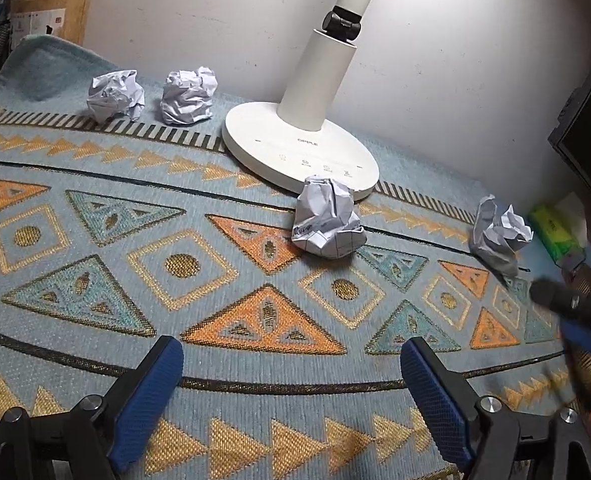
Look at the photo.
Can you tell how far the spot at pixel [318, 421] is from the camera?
Approx. 12.6 centimetres
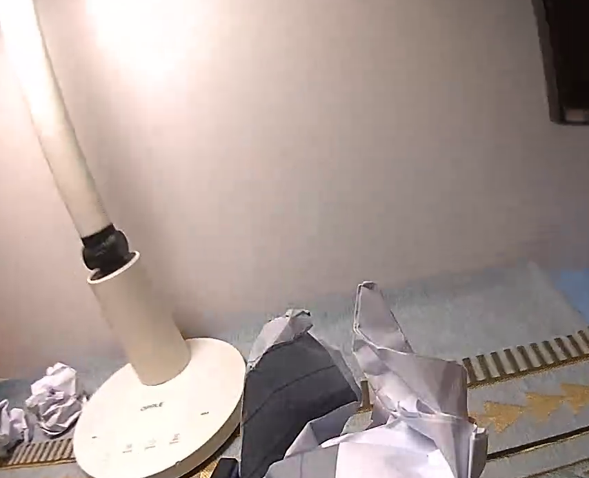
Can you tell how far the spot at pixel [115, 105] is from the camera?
Approx. 32.2 centimetres
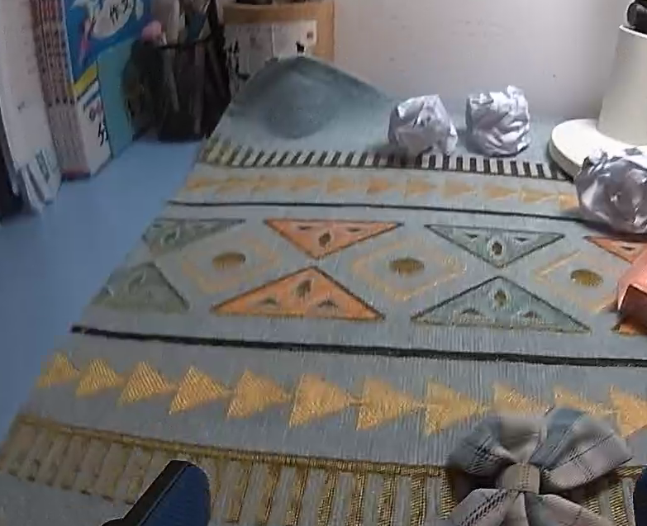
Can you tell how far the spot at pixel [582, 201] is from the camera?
Approx. 29.0 centimetres
